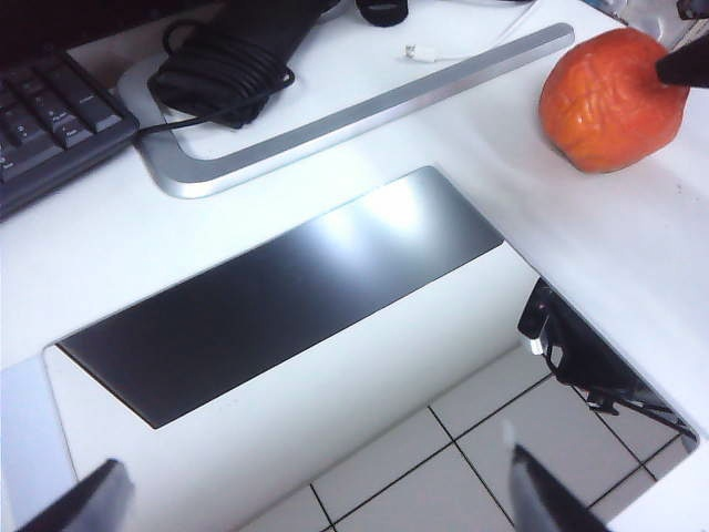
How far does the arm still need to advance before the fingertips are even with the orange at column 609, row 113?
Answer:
8.0 inches
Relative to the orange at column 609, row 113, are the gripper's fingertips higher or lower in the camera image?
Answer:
lower
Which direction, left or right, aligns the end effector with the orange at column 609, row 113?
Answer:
right
